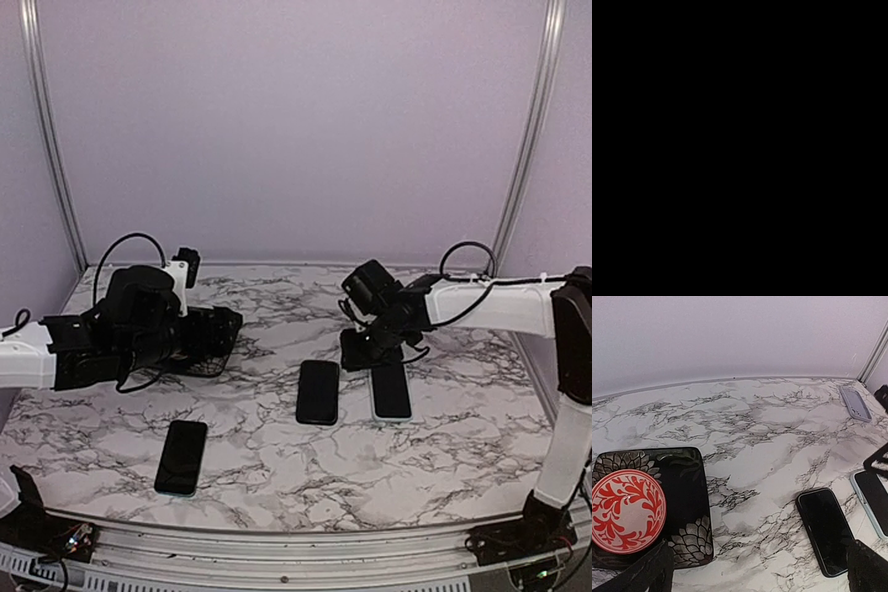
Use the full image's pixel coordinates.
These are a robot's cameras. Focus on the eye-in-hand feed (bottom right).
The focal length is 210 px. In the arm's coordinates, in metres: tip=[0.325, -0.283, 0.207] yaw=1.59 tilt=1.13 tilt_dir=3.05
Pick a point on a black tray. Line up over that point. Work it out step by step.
Black tray: pixel (689, 481)
Spot straight below the gripper: (729, 578)
Offset right in the image ≈ -0.071 m
Offset up in the image ≈ 0.140 m
Image right, in the arm's axes = (cos(yaw), sin(yaw)) = (cos(1.59), sin(1.59)) = (-0.019, 1.000)
Image up, in the arm's axes = (-sin(yaw), cos(yaw)) = (-1.000, -0.019)
Move = offset right × image right + offset up × image up = -0.071 × (-0.019, 1.000) + 0.140 × (-1.000, -0.019) = (-0.139, -0.074) m
Target = tip + move = (0.325, -0.283) + (-0.139, -0.074) = (0.186, -0.357) m
Length of the move = √((-0.139)² + (-0.074)²) = 0.157 m
Already lined up (within 0.02 m)? 0.157 ≥ 0.02, so no
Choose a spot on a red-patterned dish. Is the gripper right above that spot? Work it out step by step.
Red-patterned dish: pixel (625, 509)
Spot straight below the gripper: (729, 578)
Offset right in the image ≈ -0.158 m
Offset up in the image ≈ 0.073 m
Image right, in the arm's axes = (cos(yaw), sin(yaw)) = (cos(1.59), sin(1.59)) = (-0.019, 1.000)
Image up, in the arm's axes = (-sin(yaw), cos(yaw)) = (-1.000, -0.019)
Move = offset right × image right + offset up × image up = -0.158 × (-0.019, 1.000) + 0.073 × (-1.000, -0.019) = (-0.070, -0.159) m
Target = tip + move = (0.325, -0.283) + (-0.070, -0.159) = (0.255, -0.442) m
Length of the move = √((-0.070)² + (-0.159)²) = 0.174 m
Lined up (within 0.02 m)? 0.174 ≥ 0.02, so no
